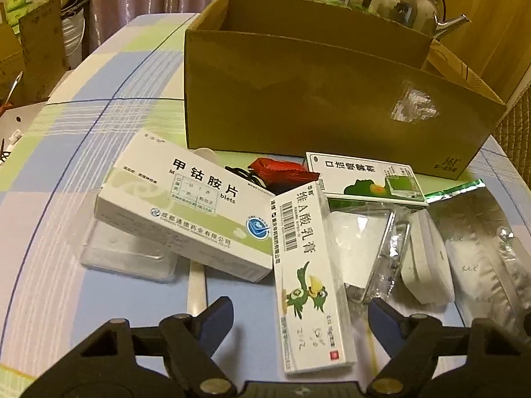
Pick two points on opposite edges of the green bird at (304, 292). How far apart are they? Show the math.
True size ≈ 2.6 cm
Opposite edges: (286, 304), (321, 282)
Size in pixels = sqrt((321 - 286)^2 + (304 - 282)^2) = 41 px
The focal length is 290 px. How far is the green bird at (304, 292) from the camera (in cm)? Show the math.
Depth = focal length * true size / size in pixels = 290 * 2.6 / 41 = 18.4 cm
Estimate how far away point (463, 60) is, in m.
0.723
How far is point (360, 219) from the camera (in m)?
0.208
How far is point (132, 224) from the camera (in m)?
0.152
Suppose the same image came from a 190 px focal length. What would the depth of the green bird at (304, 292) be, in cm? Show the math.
Depth = focal length * true size / size in pixels = 190 * 2.6 / 41 = 12.0 cm
